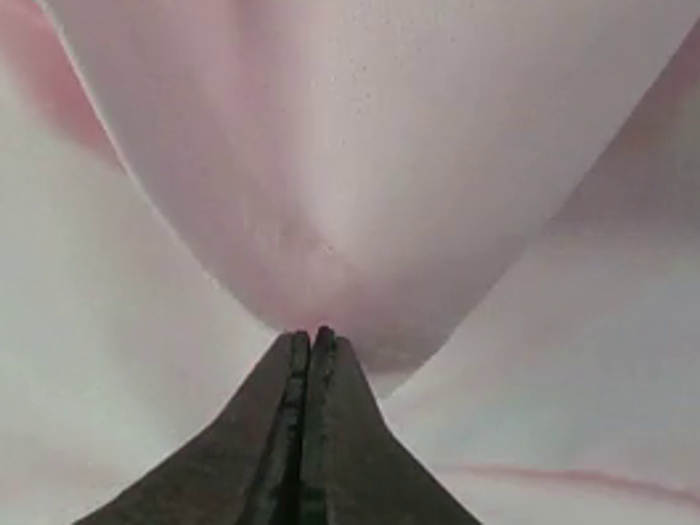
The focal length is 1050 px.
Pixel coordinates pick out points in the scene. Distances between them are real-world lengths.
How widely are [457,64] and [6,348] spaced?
0.116 metres

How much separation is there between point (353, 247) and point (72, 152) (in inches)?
2.55

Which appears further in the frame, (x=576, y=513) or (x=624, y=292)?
(x=576, y=513)

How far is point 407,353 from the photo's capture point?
0.536 feet

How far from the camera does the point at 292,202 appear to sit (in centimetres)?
15.0

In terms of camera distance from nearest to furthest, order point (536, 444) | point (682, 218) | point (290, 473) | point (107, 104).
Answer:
point (290, 473) < point (107, 104) < point (682, 218) < point (536, 444)

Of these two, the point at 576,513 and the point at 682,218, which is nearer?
the point at 682,218

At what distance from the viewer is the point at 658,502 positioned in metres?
0.191

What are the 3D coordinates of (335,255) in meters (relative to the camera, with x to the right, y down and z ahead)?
(-0.002, -0.001, 0.151)

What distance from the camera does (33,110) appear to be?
0.581ft

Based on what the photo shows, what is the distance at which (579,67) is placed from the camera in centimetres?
14.7

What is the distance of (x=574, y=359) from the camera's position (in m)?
0.172

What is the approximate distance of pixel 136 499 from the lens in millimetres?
89

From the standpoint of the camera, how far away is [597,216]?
16.2 centimetres

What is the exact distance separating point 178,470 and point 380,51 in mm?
71

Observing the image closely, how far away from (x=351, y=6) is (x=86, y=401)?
113 millimetres

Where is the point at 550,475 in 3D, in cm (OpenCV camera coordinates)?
(3.6, 3.9, 19.1)

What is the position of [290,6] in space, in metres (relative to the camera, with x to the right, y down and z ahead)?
(-0.008, -0.035, 0.142)

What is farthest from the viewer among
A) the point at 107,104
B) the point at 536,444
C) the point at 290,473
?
the point at 536,444

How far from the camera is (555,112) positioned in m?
0.151

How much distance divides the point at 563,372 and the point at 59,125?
96 millimetres

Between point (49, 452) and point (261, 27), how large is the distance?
0.398ft

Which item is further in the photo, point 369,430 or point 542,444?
point 542,444
